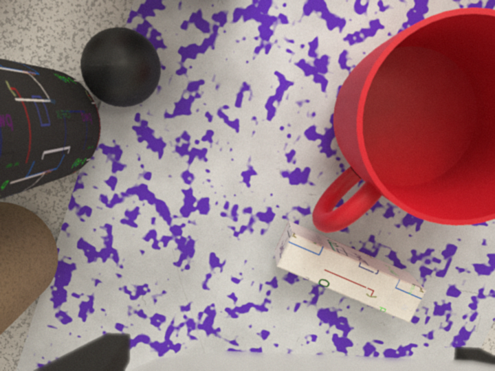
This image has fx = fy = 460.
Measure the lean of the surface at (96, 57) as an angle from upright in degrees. ~68 degrees
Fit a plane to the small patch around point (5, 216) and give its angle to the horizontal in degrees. ~88 degrees
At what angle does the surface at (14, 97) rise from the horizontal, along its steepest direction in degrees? ~90 degrees
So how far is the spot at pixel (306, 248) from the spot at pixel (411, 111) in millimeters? ~101 millimeters
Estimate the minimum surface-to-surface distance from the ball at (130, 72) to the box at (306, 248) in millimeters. ~110 millimeters
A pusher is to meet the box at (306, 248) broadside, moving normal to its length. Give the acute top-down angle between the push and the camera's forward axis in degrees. ~24 degrees
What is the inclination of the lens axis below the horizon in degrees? ~81 degrees
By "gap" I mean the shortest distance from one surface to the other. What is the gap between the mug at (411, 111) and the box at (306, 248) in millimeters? ~13 millimeters
